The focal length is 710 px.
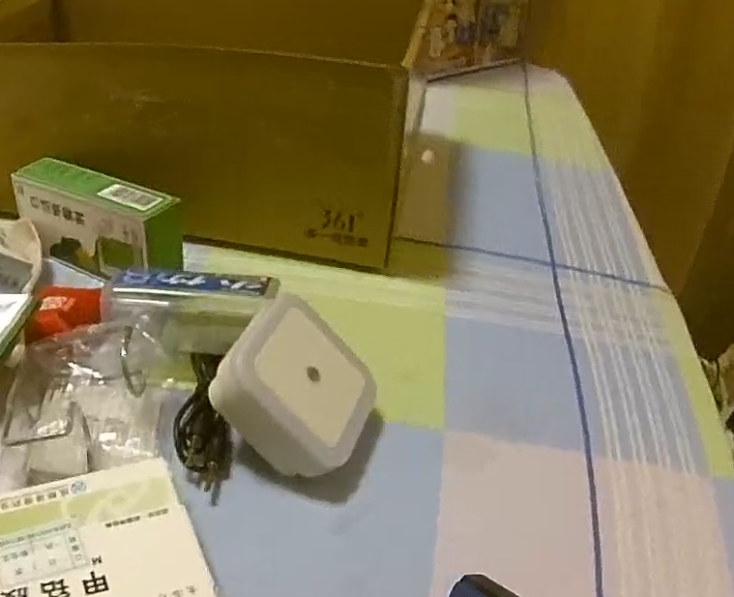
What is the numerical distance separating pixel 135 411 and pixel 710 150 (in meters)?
0.91

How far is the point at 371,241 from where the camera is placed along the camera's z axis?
1.533 ft

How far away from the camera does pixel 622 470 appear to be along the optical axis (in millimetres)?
362

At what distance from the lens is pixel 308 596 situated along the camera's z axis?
0.920ft

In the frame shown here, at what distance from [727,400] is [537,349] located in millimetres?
716

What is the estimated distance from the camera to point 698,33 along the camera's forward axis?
0.85 meters

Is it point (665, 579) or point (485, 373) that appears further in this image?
point (485, 373)

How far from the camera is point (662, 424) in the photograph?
0.40 metres

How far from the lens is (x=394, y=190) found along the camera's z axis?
0.44 metres

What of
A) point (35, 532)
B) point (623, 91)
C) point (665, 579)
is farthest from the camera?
point (623, 91)

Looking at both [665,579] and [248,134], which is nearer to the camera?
[665,579]

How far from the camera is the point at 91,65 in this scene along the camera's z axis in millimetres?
412

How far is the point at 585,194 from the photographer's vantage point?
2.026 feet

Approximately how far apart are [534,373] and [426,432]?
8.7 centimetres

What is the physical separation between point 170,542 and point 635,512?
230 mm

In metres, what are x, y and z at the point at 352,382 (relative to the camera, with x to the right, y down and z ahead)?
(-0.007, 0.040, 0.347)

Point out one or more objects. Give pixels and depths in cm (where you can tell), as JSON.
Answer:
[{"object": "clear plastic bag", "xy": [69, 415]}, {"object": "white square plug adapter", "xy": [301, 391], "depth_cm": 31.9}, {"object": "open brown cardboard box", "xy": [156, 144], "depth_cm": 44.2}, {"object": "black cable", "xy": [199, 430]}, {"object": "green-and-white carton", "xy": [98, 217], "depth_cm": 41.1}, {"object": "flat white medicine box", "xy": [49, 570], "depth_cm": 24.0}]

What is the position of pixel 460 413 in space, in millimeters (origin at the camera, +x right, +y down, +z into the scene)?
(51, 60, 383)
